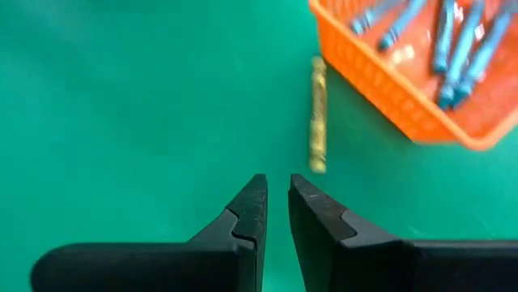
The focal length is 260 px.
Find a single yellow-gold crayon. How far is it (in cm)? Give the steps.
Position in the image: (317, 113)
Endpoints: (317, 173), (319, 54)
Size in the image = √((319 − 317)² + (173 − 54)²) = 119 px
Real size ≈ 8.7 cm
Distance from the camera = focal length × real size ÷ size in the image = 260 × 8.7 ÷ 119 = 19.0 cm
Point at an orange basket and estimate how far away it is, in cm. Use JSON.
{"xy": [388, 84], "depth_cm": 13.7}
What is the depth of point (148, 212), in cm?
17.7
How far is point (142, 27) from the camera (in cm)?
21.3
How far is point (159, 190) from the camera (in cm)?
18.0
